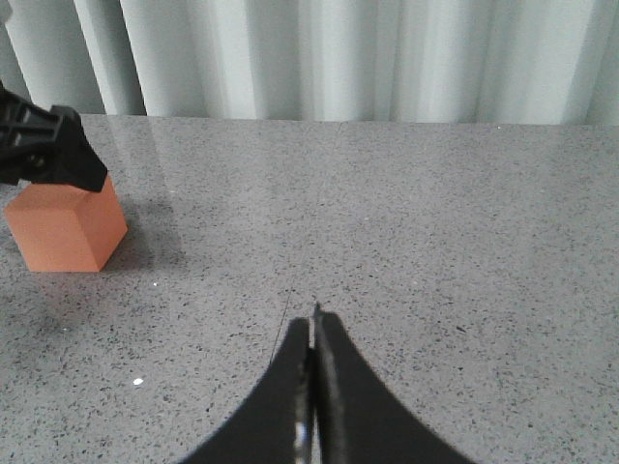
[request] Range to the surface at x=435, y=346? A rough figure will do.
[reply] Looks like 12 in.
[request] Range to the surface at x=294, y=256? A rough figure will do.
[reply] Looks like 16 in.
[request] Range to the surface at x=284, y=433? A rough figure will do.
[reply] Looks like 3 in.
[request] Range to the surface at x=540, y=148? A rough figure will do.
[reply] Looks like 22 in.
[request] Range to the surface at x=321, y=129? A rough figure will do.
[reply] Looks like 24 in.
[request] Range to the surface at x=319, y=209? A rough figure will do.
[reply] Looks like 18 in.
